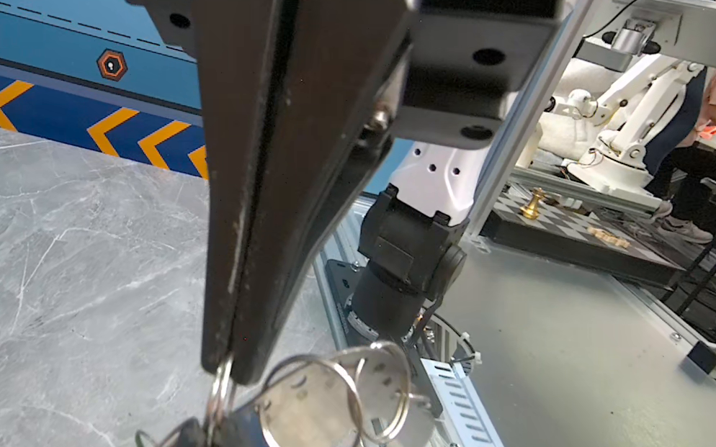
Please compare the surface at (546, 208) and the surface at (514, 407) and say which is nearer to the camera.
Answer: the surface at (514, 407)
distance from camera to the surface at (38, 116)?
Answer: about 633 millimetres
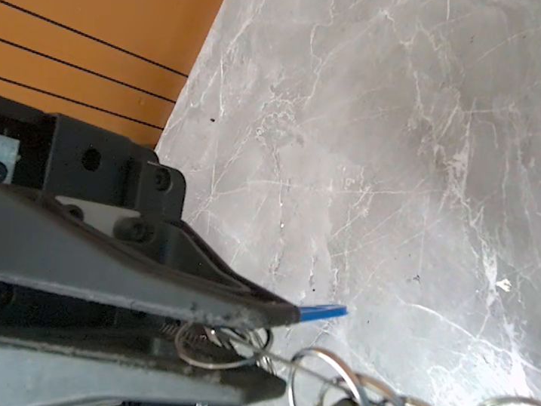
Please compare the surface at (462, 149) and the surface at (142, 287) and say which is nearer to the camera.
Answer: the surface at (142, 287)
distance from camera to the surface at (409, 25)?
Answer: about 331 millimetres
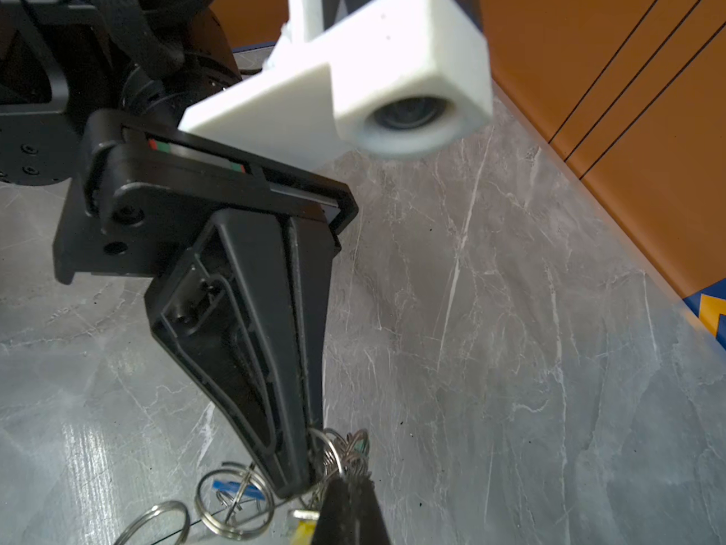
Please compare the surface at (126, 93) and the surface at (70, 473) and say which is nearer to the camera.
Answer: the surface at (126, 93)
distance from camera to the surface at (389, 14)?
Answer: about 79 millimetres
